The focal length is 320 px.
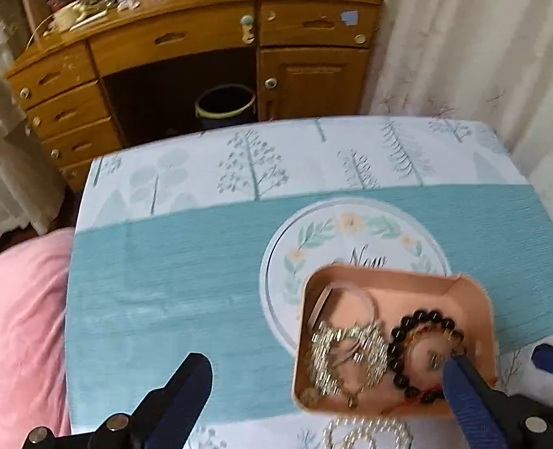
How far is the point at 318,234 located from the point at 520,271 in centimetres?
25.9

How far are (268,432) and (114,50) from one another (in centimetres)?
98.2

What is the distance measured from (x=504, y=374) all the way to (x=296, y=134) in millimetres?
393

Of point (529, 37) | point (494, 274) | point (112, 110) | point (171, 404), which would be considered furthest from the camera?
point (112, 110)

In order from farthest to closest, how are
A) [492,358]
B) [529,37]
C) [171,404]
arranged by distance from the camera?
[529,37] → [492,358] → [171,404]

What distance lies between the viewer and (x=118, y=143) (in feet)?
3.343

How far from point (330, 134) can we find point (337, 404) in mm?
340

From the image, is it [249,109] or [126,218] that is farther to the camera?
[249,109]

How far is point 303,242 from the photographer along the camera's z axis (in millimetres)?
332

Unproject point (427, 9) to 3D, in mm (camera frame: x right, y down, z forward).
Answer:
(305, -504, 533)

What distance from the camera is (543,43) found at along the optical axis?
1.003 ft

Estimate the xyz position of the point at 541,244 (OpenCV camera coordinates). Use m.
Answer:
(0.361, 0.013, 0.324)

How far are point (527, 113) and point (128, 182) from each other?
2.091ft

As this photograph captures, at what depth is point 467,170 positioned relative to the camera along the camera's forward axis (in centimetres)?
39.4

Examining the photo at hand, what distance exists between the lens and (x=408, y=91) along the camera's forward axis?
691 millimetres

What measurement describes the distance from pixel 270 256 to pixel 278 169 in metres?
0.120

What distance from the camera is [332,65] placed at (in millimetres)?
891

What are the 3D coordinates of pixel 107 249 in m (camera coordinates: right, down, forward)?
(-0.201, 0.022, 0.335)

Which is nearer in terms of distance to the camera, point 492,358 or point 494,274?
point 492,358

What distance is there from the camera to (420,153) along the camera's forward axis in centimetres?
40.9

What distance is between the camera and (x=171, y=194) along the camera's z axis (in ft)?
1.229

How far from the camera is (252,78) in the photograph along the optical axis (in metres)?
0.972

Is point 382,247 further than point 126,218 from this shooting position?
No
